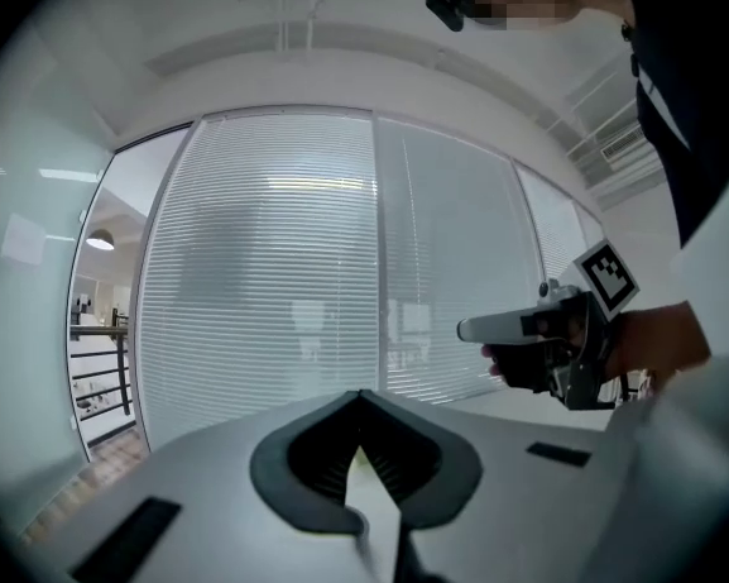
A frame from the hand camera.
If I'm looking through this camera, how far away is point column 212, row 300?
It's about 56 centimeters away.

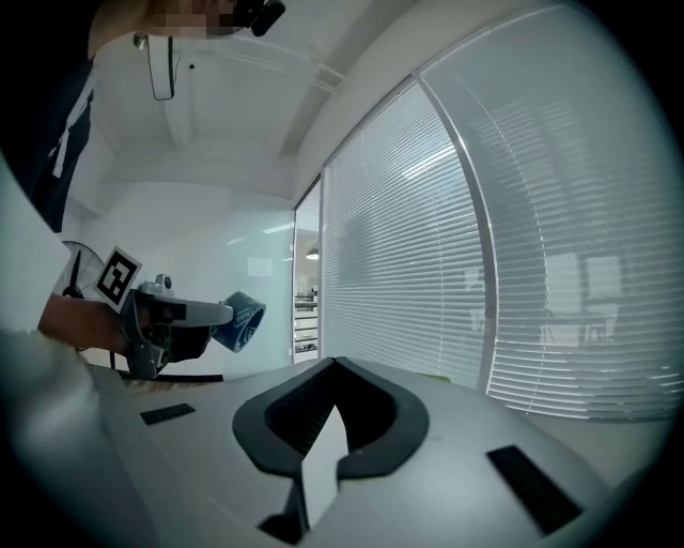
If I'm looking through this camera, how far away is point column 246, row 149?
It's about 151 centimeters away.

